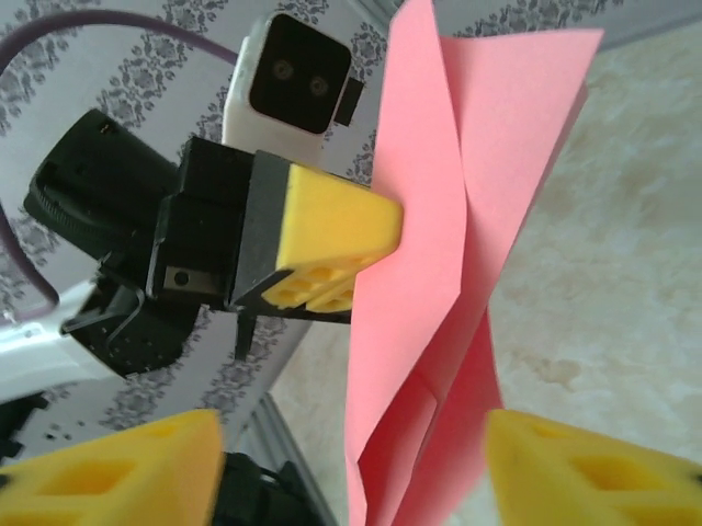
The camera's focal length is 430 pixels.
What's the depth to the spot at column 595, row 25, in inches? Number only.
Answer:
23.9
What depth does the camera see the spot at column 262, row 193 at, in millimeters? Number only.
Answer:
136
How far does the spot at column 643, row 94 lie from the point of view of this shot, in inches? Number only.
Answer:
19.0
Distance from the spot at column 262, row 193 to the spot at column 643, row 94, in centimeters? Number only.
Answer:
52.9
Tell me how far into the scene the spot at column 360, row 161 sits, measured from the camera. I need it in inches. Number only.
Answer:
33.3
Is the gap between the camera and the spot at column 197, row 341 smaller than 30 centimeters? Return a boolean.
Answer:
False
